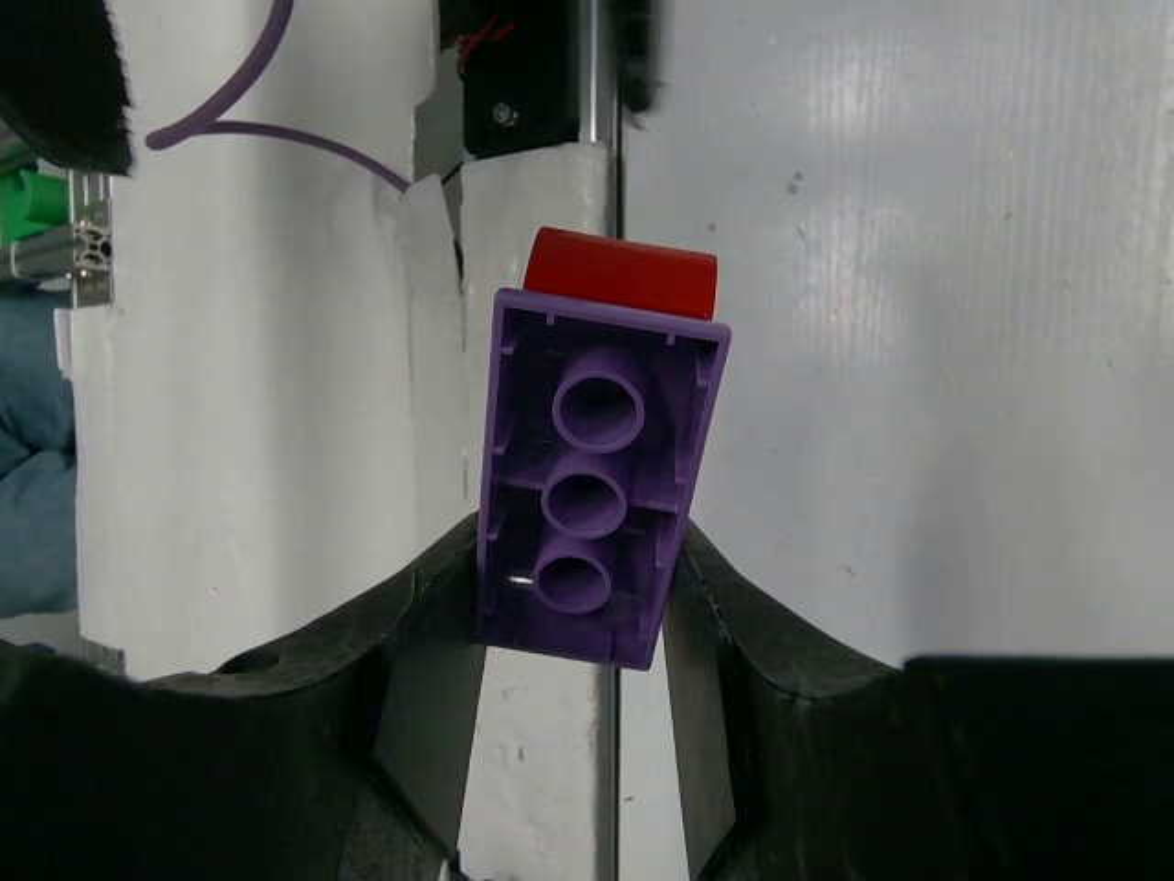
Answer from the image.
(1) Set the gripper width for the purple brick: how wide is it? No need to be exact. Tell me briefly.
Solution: Looks like 0.03 m.
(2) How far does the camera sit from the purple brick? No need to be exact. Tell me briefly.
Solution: 0.10 m.
